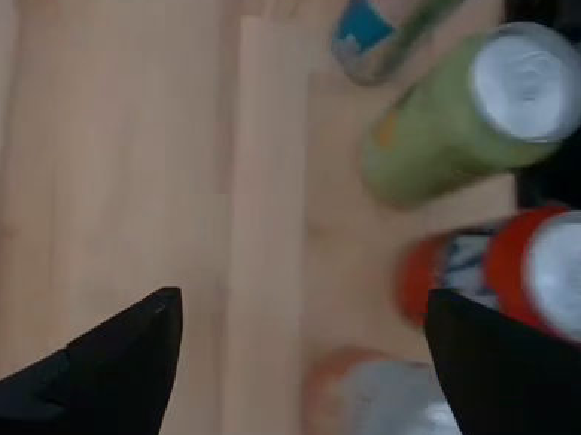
The side-to-side move that centers the gripper on the canned beverage at pixel 484,118 is 82 millimetres right.
Along the tool axis, the canned beverage at pixel 484,118 sits beyond the tool tip by 110 millimetres.
In the pointing direction, the distance still to close between the jaws and the can at pixel 382,423 is 48 millimetres.
Getting the TCP in line with the can at pixel 382,423 takes 34 millimetres right and 76 millimetres down.
The vertical component of the canned beverage at pixel 484,118's offset from the gripper axis, in the wrist image, is 30 millimetres up.
